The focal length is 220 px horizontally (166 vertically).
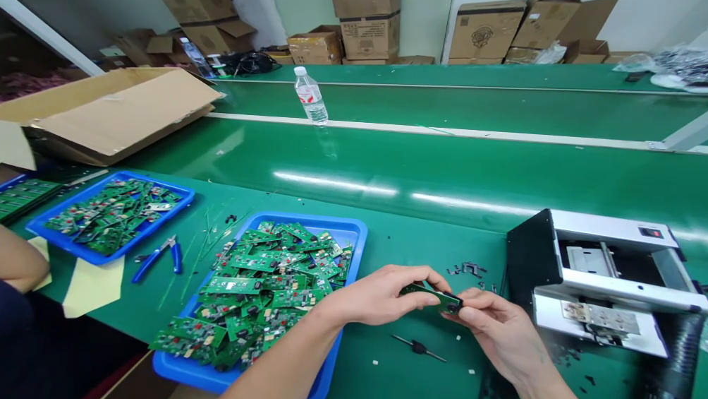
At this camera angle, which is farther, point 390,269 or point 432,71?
point 432,71

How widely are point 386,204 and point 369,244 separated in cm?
13.6

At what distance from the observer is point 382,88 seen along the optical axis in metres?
0.880

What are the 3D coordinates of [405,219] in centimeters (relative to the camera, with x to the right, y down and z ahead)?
(11.4, 5.8, 47.5)

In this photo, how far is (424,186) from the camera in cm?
65.6

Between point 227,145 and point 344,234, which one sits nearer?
point 344,234

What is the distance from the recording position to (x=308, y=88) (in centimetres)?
69.0

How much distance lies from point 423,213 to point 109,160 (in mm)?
1015

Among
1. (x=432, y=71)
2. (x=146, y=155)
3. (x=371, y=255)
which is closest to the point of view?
(x=371, y=255)

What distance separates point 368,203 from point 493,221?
27.5 cm

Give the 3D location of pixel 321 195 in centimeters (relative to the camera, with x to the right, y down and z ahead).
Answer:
(-7.8, -1.6, 56.6)

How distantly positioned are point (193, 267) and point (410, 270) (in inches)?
17.69

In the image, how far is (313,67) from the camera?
123.8cm

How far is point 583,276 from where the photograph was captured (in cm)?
23.2

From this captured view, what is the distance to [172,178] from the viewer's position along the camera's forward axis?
679 mm

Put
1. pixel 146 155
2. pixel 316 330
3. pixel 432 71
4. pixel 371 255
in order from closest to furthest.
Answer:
1. pixel 316 330
2. pixel 371 255
3. pixel 146 155
4. pixel 432 71

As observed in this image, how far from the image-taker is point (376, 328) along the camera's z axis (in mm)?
348

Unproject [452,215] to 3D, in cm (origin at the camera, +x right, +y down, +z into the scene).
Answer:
(22.0, 4.7, 48.1)

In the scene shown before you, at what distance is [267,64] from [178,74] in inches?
26.02

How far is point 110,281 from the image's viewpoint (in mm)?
505

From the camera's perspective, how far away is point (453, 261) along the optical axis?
0.402 m

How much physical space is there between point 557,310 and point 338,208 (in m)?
0.413
